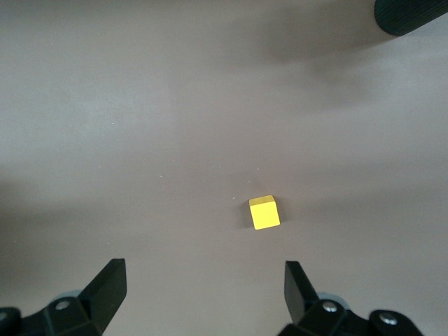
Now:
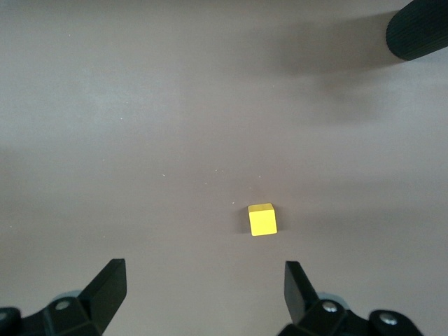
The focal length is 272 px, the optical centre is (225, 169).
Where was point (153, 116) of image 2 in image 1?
[145, 118]
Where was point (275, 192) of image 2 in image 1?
[275, 183]
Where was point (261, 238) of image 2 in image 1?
[264, 231]
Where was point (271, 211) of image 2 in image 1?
[273, 202]
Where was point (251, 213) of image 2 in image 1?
[252, 206]
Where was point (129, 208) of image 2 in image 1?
[130, 213]
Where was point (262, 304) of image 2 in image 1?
[272, 297]
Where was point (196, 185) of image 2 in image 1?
[194, 183]
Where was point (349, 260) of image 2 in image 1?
[356, 245]
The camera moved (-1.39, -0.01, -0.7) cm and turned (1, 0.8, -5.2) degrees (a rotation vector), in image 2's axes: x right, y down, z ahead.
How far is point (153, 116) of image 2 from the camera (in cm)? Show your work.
Match in image 1: (145, 118)
Lens distortion: small
Without the rotation = (145, 118) rotated by (-1, -0.8, 5.2) degrees = (146, 115)
Parallax in x = 146 − 153 = -7 px, too small to triangulate
Estimated depth ≈ 55.2 cm
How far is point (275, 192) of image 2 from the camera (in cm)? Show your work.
Match in image 1: (275, 183)
Lens distortion: small
Without the rotation = (275, 183) rotated by (-1, -0.8, 5.2) degrees = (269, 192)
Parallax in x = 269 − 275 = -6 px, too small to triangulate
Estimated depth ≈ 56.6 cm
